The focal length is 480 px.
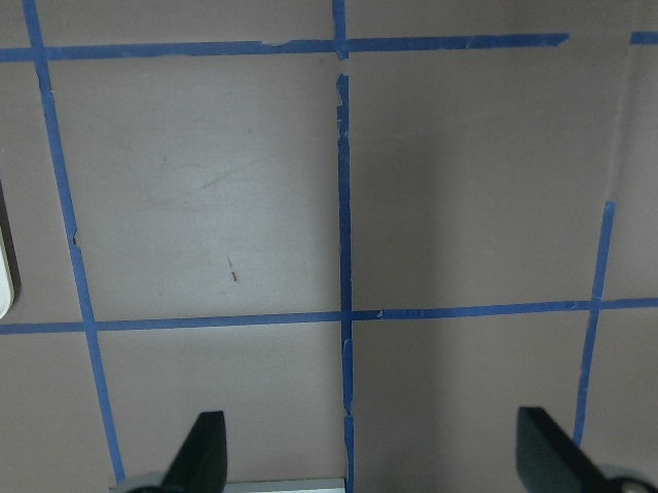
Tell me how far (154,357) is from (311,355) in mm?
151

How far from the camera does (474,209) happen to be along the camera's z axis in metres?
0.429

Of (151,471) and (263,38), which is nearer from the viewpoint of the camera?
(263,38)

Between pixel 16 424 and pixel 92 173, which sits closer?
pixel 92 173

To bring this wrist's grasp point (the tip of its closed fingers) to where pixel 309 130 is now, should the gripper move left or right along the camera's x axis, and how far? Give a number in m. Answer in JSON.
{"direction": "left", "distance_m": 0.031}

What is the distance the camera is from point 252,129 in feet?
1.313

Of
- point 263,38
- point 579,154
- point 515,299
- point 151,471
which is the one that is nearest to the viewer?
point 263,38

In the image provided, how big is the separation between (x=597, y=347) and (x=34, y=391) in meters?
0.562

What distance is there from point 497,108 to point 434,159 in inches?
2.60

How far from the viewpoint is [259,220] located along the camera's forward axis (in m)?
0.425

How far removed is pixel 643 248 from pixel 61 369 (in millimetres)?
568

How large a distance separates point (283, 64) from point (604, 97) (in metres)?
0.271

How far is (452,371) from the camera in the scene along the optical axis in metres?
0.480

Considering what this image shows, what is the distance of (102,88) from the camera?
385 millimetres

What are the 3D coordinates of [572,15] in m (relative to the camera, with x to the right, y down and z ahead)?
(0.193, -0.187, 0.382)

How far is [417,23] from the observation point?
0.379 m

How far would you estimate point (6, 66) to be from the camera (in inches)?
14.85

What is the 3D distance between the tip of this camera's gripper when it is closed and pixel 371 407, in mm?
347

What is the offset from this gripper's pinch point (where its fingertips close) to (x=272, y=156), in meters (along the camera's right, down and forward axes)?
(-0.063, -0.136, 0.247)

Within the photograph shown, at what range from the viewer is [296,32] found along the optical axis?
37.8cm

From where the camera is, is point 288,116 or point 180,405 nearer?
point 288,116

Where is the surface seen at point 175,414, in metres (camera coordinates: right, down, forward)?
(-0.159, 0.169, 0.483)

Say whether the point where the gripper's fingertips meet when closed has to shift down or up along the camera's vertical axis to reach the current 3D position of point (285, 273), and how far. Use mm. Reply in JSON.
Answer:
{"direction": "up", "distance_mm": 34}

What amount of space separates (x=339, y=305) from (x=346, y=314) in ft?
0.040

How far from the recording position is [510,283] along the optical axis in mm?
453

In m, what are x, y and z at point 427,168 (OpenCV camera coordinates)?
(0.083, -0.069, 0.416)

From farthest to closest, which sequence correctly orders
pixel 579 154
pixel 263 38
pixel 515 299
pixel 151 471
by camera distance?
pixel 151 471
pixel 515 299
pixel 579 154
pixel 263 38
